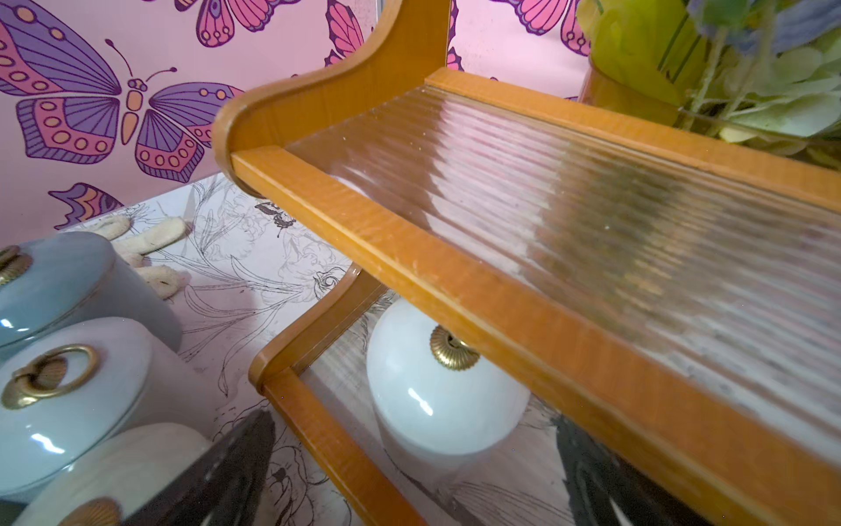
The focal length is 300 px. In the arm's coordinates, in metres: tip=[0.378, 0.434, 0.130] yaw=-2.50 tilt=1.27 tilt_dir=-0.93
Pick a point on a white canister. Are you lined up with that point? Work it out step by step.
White canister: at (448, 402)
Spot straight below the gripper: (412, 502)
Offset right in the picture ≈ 0.014 m
Offset up in the picture ≈ 0.017 m
Picture right, in the arm's axes = (cos(yaw), sin(yaw)) = (cos(-2.50), sin(-2.50)) = (-0.801, -0.598)
Picture up, in the arm's axes = (-sin(yaw), cos(yaw)) = (0.598, -0.801)
Move = offset right · picture right + offset up · picture up = 0.014 · (-0.801, -0.598) + 0.017 · (0.598, -0.801) = (-0.001, -0.022) m
New position = tip + move = (0.378, 0.434) + (-0.001, -0.022) = (0.377, 0.412) m
Distance to move = √((-0.001)² + (-0.022)²) = 0.022 m
Lined up (within 0.02 m)? 0.022 ≥ 0.02, so no
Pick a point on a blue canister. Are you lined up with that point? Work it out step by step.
Blue canister: at (68, 282)
Spot straight below the gripper: (412, 502)
Offset right in the picture ≈ -0.195 m
Offset up in the picture ≈ 0.076 m
Picture right, in the arm's axes = (cos(yaw), sin(yaw)) = (cos(-2.50), sin(-2.50)) = (-0.801, -0.598)
Picture up, in the arm's axes = (-sin(yaw), cos(yaw)) = (0.598, -0.801)
Move = offset right · picture right + offset up · picture up = -0.195 · (-0.801, -0.598) + 0.076 · (0.598, -0.801) = (0.202, 0.056) m
New position = tip + move = (0.378, 0.434) + (0.202, 0.056) = (0.580, 0.490) m
Distance to move = √(0.202² + 0.056²) = 0.210 m
Lined up (within 0.02 m)? 0.210 ≥ 0.02, so no
